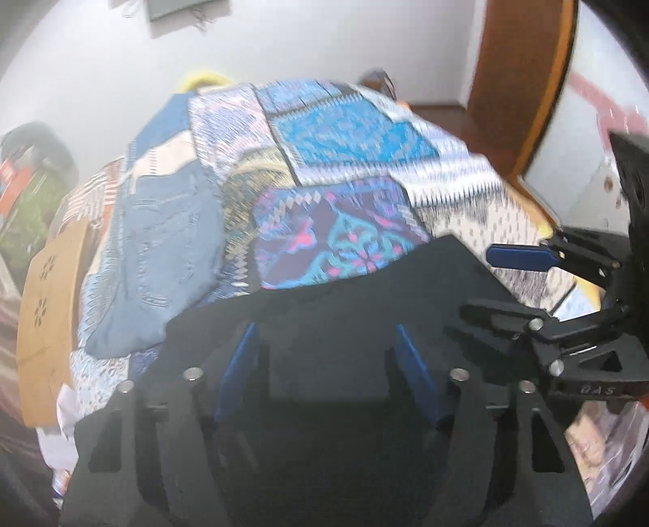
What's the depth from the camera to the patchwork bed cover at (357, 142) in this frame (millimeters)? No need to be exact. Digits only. 393
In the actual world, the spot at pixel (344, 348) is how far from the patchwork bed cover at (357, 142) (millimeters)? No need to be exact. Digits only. 360
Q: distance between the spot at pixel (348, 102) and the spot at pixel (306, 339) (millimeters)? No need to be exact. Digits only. 525
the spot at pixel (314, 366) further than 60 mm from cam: yes
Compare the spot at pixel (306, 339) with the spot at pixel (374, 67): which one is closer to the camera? spot at pixel (306, 339)
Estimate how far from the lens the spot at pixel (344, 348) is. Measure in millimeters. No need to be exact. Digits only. 148
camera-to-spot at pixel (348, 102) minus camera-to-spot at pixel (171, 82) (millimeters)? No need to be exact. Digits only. -369
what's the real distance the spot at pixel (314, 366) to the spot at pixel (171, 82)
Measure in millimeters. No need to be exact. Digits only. 1452
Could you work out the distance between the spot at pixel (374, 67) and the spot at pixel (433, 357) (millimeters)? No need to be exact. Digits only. 1811
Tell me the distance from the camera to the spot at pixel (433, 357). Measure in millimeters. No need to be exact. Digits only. 82
